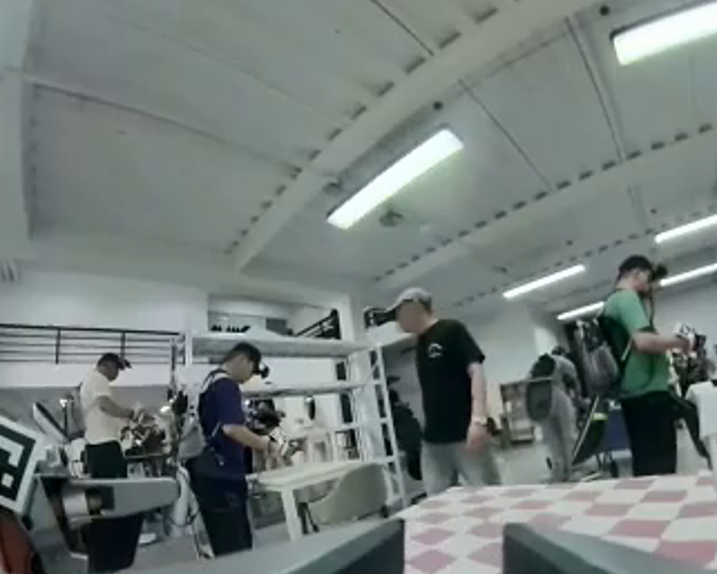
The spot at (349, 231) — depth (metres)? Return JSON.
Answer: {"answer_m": 3.65}
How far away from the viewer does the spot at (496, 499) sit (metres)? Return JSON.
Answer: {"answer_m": 0.65}
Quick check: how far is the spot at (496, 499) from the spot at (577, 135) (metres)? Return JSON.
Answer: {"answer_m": 2.88}
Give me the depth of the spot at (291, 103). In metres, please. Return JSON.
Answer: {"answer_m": 2.17}
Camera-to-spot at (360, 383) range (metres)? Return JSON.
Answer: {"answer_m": 3.54}
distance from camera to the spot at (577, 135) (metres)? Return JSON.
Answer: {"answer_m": 2.36}
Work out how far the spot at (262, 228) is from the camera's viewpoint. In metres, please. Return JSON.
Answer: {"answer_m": 3.18}
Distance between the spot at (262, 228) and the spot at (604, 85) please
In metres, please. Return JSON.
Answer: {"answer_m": 2.98}
